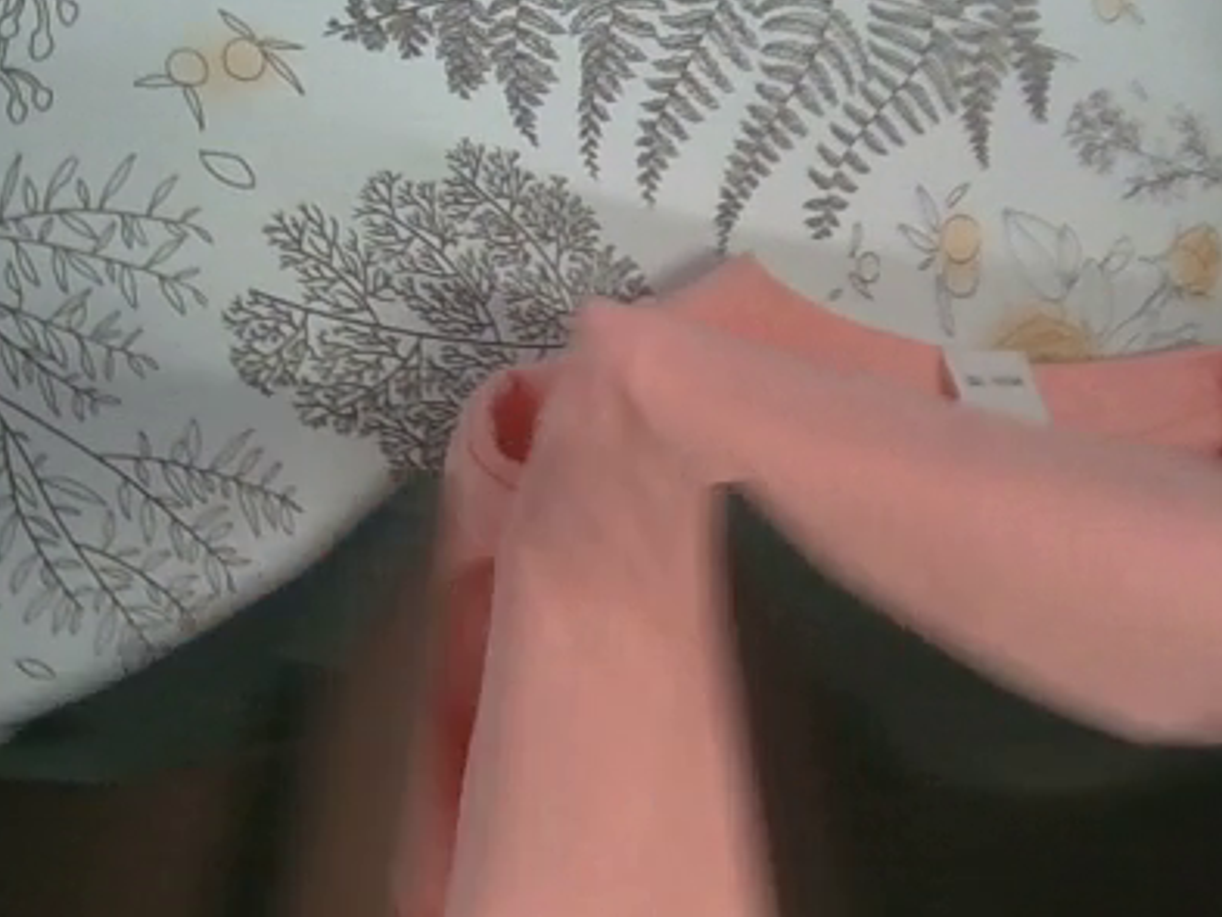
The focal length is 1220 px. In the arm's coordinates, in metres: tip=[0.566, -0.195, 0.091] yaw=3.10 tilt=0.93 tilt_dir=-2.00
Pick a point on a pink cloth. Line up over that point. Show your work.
Pink cloth: at (589, 856)
Spot straight below the gripper: (396, 444)
Offset right in the image ≈ 0.025 m
Offset up in the image ≈ -0.067 m
Image right, in the arm's axes = (cos(yaw), sin(yaw)) = (cos(3.10), sin(3.10)) = (-0.999, 0.042)
Image up, in the arm's axes = (-sin(yaw), cos(yaw)) = (-0.042, -0.999)
Move = offset right × image right + offset up × image up = 0.025 × (-0.999, 0.042) + (-0.067) × (-0.042, -0.999) = (-0.022, 0.068) m
New position = tip + move = (0.566, -0.195) + (-0.022, 0.068) = (0.544, -0.127) m
Length of the move = √((-0.022)² + 0.068²) = 0.071 m
Lined up already (within 0.02 m)? 0.071 ≥ 0.02, so no
